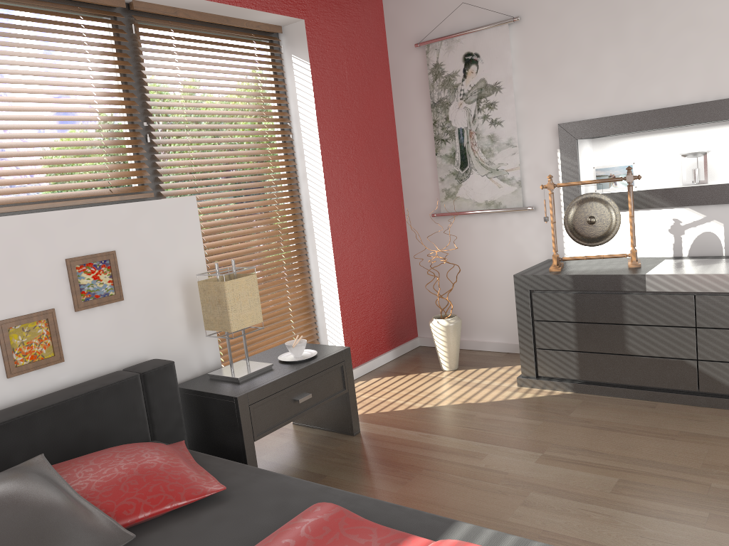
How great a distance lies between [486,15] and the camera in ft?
12.2

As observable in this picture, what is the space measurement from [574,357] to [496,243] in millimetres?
1000

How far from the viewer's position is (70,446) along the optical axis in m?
2.15

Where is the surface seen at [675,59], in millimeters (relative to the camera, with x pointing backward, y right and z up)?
(-3168, 1560, 1074)

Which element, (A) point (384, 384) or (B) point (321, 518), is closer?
(B) point (321, 518)

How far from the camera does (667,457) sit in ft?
7.95

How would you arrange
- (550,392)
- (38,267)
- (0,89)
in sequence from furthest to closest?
(550,392) > (0,89) > (38,267)

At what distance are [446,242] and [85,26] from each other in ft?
7.94

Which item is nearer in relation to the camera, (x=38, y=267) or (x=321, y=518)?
(x=321, y=518)

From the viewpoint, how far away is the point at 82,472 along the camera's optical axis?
180 cm

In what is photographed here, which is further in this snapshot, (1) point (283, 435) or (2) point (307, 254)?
(2) point (307, 254)

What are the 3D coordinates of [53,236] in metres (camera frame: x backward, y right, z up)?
(-2.29, -1.13, 0.13)

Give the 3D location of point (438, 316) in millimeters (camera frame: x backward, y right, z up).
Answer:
(-3842, 448, -262)

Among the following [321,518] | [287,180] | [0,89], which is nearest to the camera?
[321,518]

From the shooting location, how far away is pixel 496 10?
3668mm

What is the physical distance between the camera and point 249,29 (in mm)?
3463

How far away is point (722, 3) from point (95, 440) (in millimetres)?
3340

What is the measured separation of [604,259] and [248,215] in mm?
1962

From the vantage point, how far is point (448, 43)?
12.7 feet

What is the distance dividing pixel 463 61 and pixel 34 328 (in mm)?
2801

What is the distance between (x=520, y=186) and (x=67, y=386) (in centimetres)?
265

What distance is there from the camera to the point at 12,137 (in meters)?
2.44

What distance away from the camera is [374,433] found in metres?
2.98
